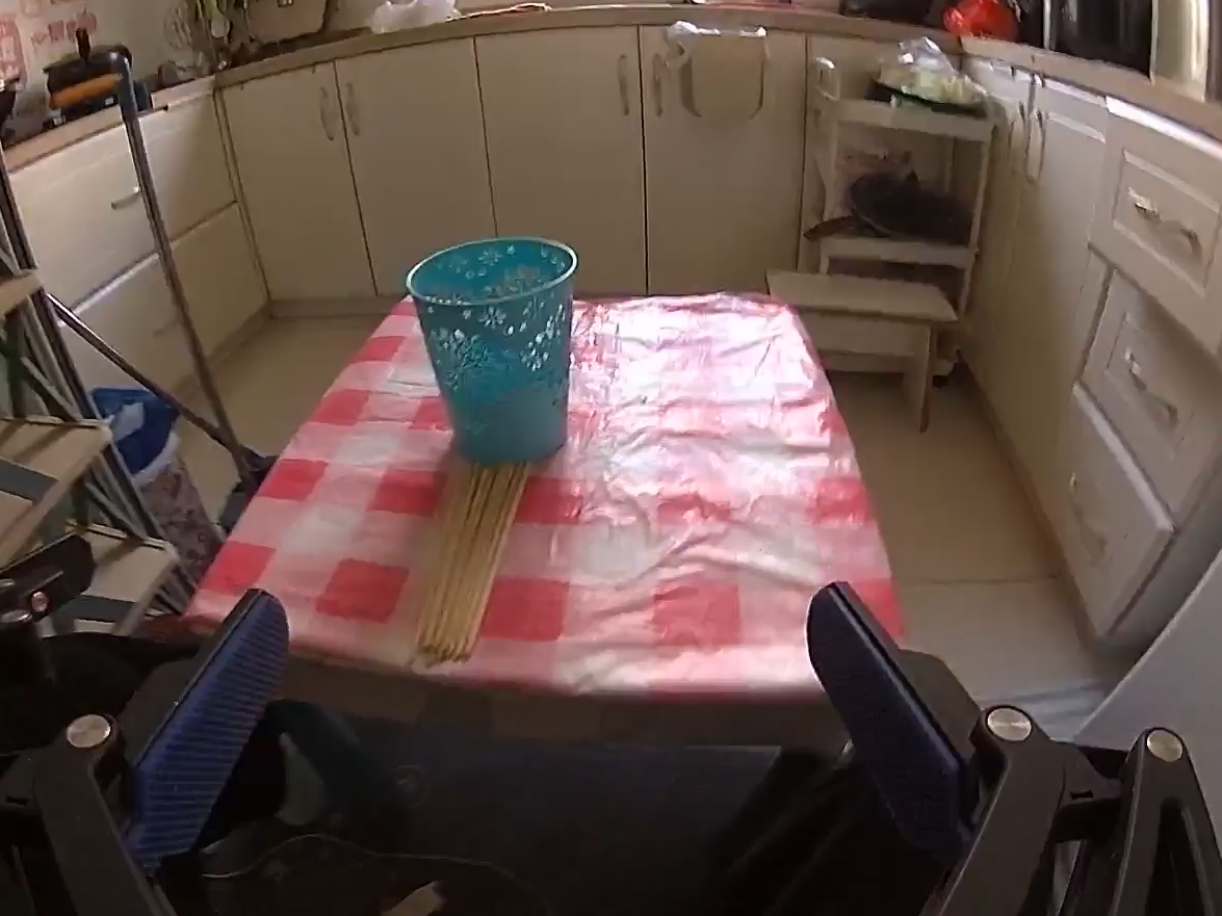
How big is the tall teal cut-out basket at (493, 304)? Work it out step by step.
Actual size ≈ 18.4 cm
Edge pixels: (491, 239), (491, 464)
Size in pixels = 464 - 239 = 225 px
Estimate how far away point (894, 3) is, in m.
1.24
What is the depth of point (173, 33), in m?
1.67
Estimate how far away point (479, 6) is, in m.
1.67
